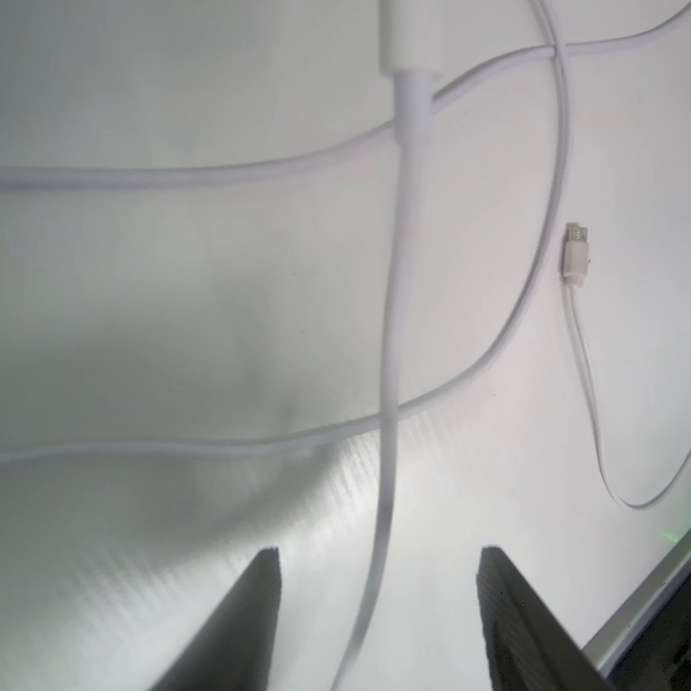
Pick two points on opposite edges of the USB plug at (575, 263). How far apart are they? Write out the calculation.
True size ≈ 2.6 cm
Edges: (573, 285), (579, 225)
Apparent size = √((579 - 573)² + (285 - 225)²) = 60 px
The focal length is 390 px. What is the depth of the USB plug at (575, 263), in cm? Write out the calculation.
Distance = focal length × true size / apparent size = 390 × 2.6 / 60 = 16.9 cm
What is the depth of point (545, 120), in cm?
16.9
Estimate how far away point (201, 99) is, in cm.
11.5
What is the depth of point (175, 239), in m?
0.114
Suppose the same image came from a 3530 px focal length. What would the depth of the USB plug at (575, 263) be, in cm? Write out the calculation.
Distance = focal length × true size / apparent size = 3530 × 2.6 / 60 = 153.0 cm
